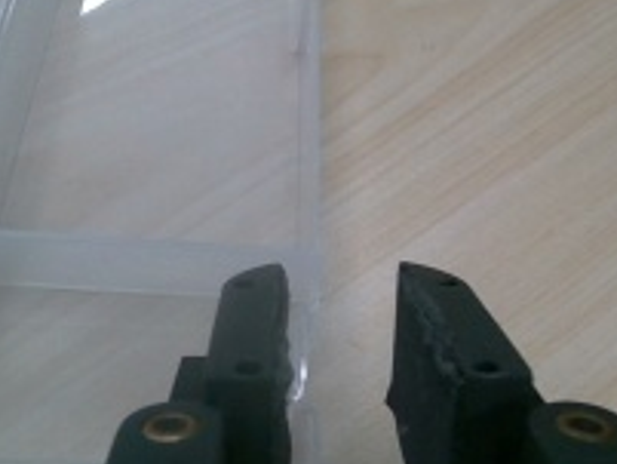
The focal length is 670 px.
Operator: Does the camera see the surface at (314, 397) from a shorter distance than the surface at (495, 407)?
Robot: no
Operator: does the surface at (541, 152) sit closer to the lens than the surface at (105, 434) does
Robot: no
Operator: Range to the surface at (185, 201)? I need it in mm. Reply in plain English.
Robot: 152mm.
